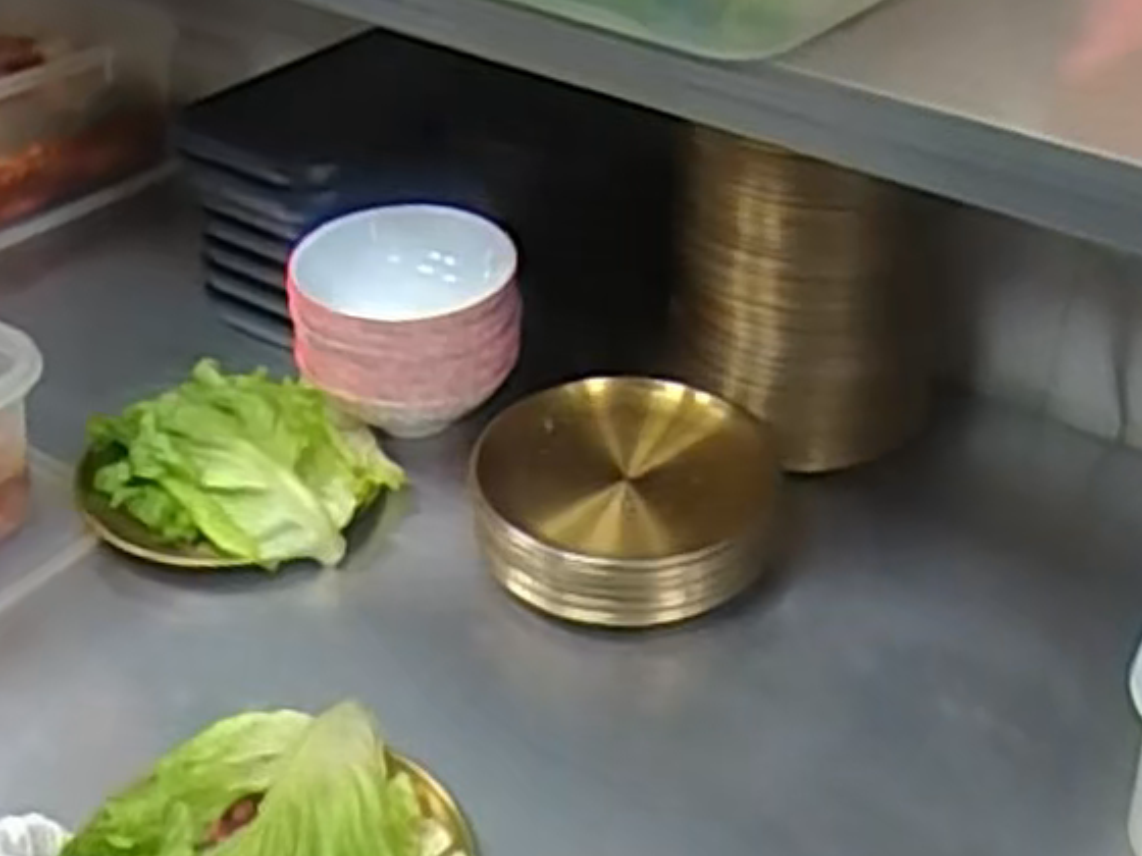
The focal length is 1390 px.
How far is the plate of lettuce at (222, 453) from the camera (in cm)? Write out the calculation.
Edges: (79, 461), (404, 481)
Real size ≈ 18.7 cm
Apparent size = √((404 − 79)² + (481 − 461)²) = 326 px
Distance from the camera = focal length × real size / apparent size = 1390 × 18.7 / 326 = 79.7 cm
